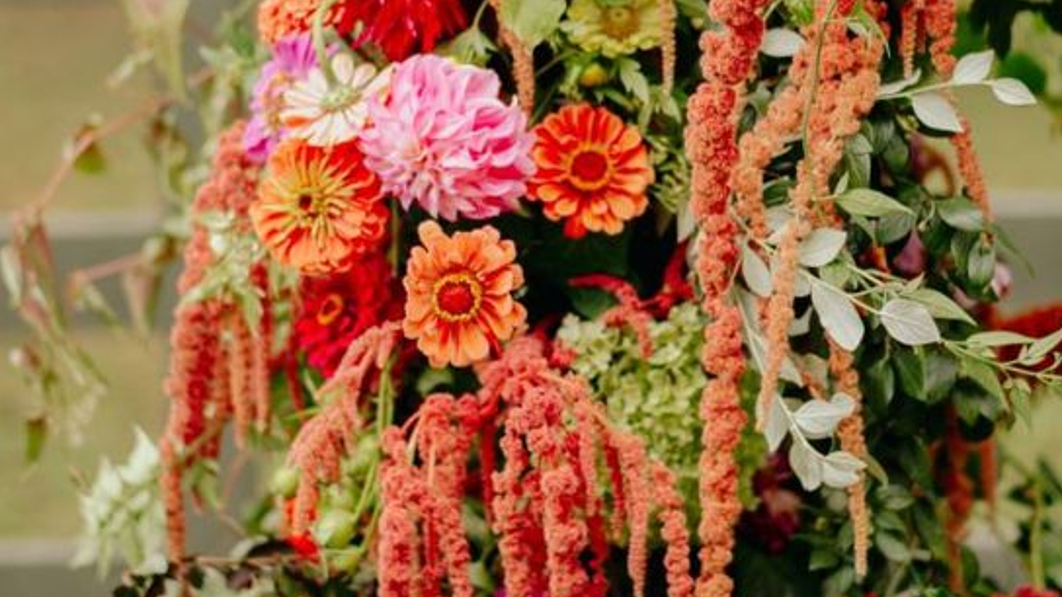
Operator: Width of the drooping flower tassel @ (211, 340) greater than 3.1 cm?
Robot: Yes.
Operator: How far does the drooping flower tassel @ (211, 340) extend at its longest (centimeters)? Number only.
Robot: 25.2
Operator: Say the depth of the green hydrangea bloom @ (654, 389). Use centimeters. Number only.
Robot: 137.1
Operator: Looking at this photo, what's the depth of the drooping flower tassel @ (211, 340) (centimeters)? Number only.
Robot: 146.8
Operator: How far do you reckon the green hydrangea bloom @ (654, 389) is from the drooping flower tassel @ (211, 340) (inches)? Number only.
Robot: 10.6
